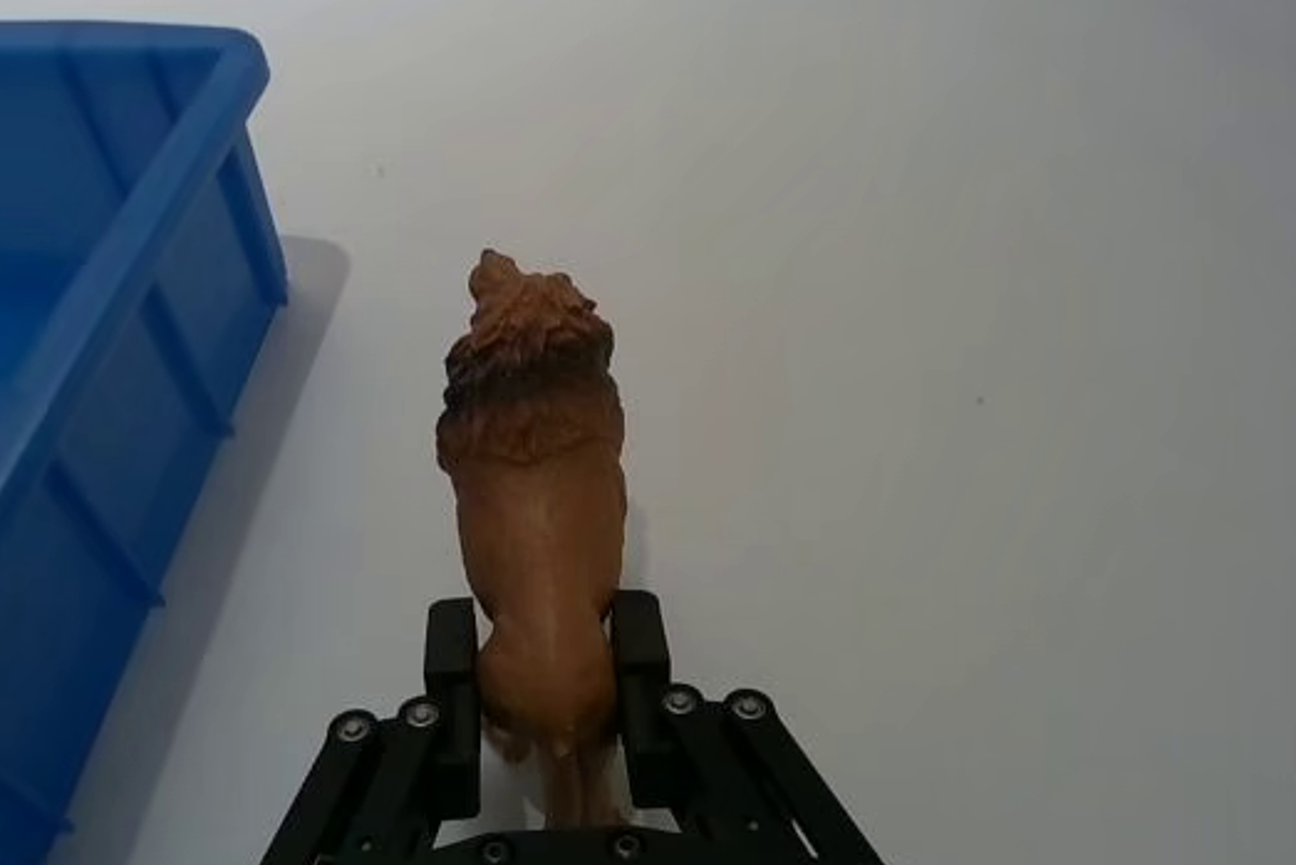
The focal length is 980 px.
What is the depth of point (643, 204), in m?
0.30
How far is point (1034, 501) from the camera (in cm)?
22.0
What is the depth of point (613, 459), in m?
0.17
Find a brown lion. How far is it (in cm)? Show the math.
Location: (531, 449)
Edges: (531, 273), (531, 757)
Apparent size = 757 - 273 = 484 px
Real size: about 8.0 cm
Distance = focal length * real size / apparent size = 980 * 8.0 / 484 = 16.2 cm
